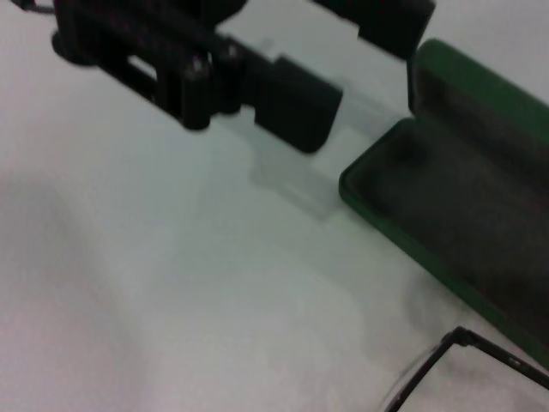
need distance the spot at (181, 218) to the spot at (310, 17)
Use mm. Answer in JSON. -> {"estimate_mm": 173}
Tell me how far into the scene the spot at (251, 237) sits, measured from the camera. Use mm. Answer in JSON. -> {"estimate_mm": 291}
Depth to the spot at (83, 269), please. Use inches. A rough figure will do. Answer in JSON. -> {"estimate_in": 11}
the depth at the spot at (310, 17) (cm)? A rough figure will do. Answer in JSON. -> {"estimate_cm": 37}
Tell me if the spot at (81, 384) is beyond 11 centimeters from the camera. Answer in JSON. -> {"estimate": true}
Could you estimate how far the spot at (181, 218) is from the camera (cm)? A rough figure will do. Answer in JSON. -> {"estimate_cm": 30}
